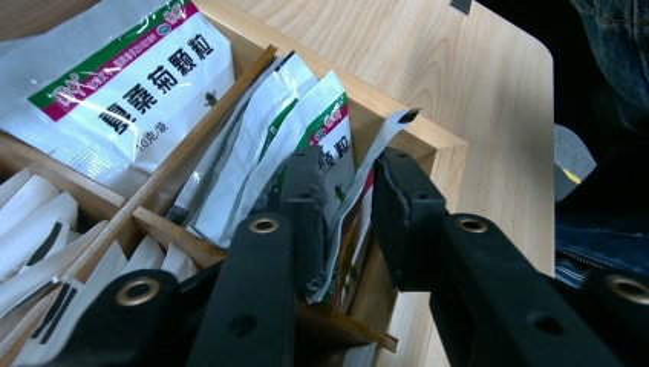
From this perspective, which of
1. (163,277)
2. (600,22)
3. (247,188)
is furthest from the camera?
(600,22)

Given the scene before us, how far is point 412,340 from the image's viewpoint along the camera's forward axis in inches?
3.27

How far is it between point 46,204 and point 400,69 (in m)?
0.234

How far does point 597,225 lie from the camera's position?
317 mm

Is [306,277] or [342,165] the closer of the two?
[306,277]

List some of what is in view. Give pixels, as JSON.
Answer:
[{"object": "thin white sachet", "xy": [383, 133]}]

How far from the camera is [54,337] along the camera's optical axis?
6.2 cm

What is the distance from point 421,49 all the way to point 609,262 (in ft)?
0.779

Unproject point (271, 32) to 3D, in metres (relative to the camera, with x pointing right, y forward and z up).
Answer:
(-0.019, 0.118, 0.054)

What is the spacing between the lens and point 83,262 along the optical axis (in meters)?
0.069

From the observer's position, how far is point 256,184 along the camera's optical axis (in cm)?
9.1

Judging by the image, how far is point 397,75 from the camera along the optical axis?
0.249 meters

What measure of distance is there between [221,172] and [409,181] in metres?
0.049

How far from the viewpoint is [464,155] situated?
12.1 centimetres

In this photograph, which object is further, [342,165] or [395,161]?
[342,165]

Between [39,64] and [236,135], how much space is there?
5.1 cm

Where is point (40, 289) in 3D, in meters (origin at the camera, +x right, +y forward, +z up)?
(-0.056, 0.065, -0.021)

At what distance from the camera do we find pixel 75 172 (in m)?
0.077
